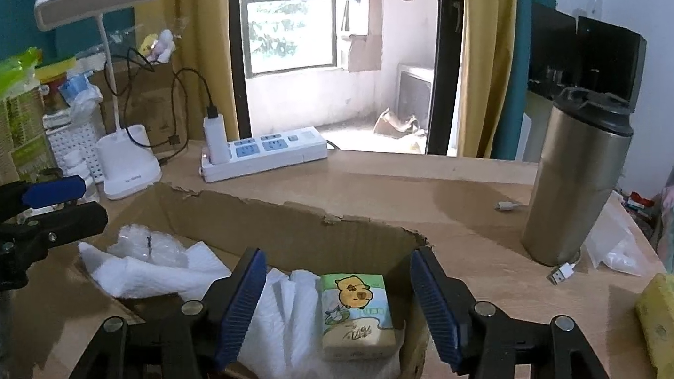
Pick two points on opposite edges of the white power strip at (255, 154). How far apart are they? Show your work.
Actual size ≈ 18.8 cm
Opposite edges: (200, 166), (325, 140)
Apparent size = √((325 − 200)² + (166 − 140)²) = 128 px
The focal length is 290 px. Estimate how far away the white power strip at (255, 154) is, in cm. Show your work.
Depth = focal length × actual size ÷ apparent size = 290 × 18.8 ÷ 128 = 42.6 cm
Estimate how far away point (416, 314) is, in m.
0.169
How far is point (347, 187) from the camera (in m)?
0.375
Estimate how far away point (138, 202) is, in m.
0.232
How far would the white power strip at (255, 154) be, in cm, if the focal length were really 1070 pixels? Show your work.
Depth = focal length × actual size ÷ apparent size = 1070 × 18.8 ÷ 128 = 157.2 cm
